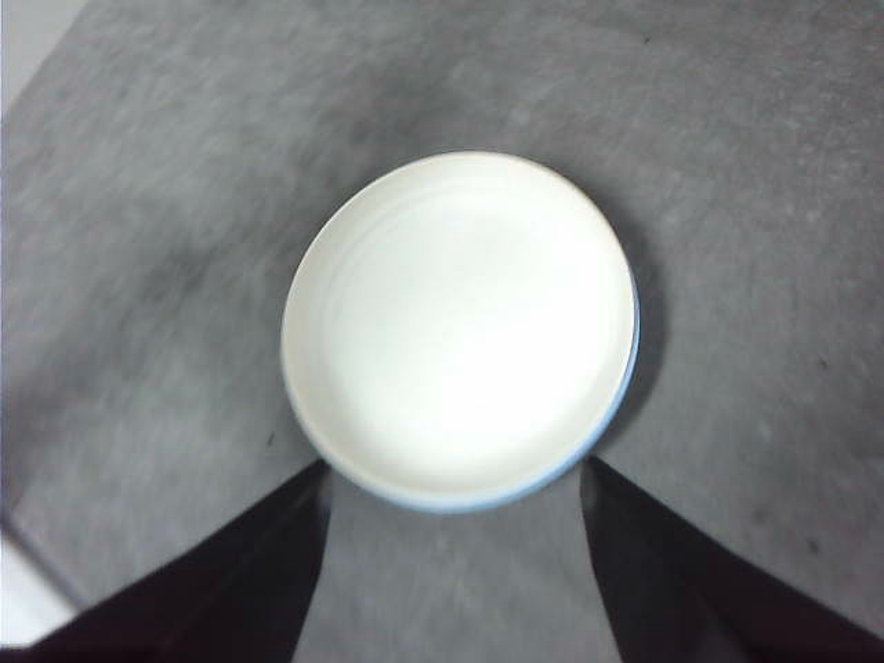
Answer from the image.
Along the tool axis, the white plate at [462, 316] sits beyond the tool tip by 24.2 centimetres.
The left-right offset of the white plate with respect to the end effector is 0.5 centimetres to the right.
